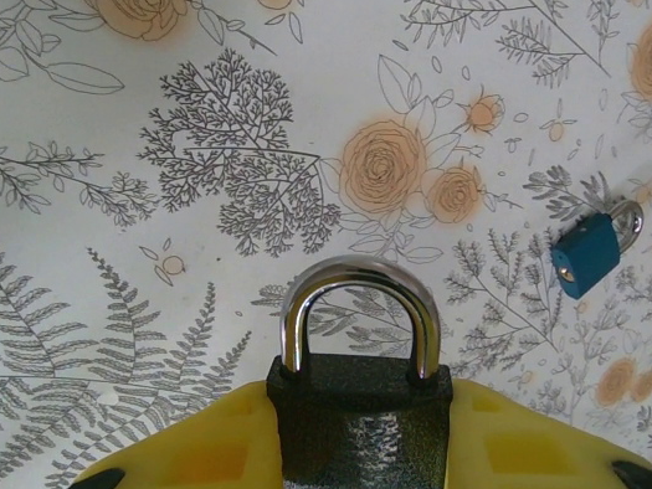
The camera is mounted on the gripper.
Moving your eyes downward from the top of the picture, which do you hit first: the small blue padlock at pixel (x=586, y=252) or the dark padlock at pixel (x=363, y=418)? The small blue padlock.
Imagine walking toward the camera from a point far beyond both objects along its line of sight. Which would you reach second, the small blue padlock at pixel (x=586, y=252) or the dark padlock at pixel (x=363, y=418)? The dark padlock.
Putting the silver shackle at pixel (x=347, y=271) into the spot the small blue padlock at pixel (x=586, y=252) currently occupies means moving it which way in the image, right or left? Right.
Picture this frame reflected across its horizontal center line. On which side of the dark padlock at pixel (x=363, y=418), right or left, does the small blue padlock at pixel (x=586, y=252) land? Right.
Suppose a lens blur is added that grows stronger with distance from the camera. Which of the small blue padlock at pixel (x=586, y=252) or the silver shackle at pixel (x=347, y=271) would be more blurred? The small blue padlock.
